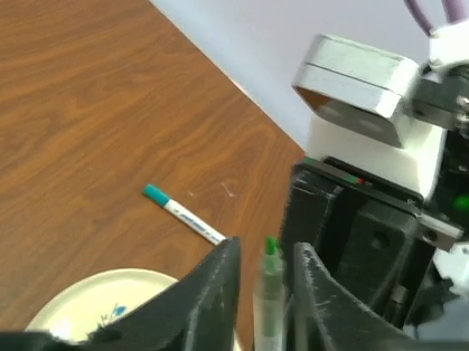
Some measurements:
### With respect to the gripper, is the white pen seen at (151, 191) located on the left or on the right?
left

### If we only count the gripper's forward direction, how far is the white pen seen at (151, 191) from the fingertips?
~0.235 m

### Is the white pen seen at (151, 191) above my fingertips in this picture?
yes

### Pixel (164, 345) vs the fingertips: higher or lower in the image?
lower

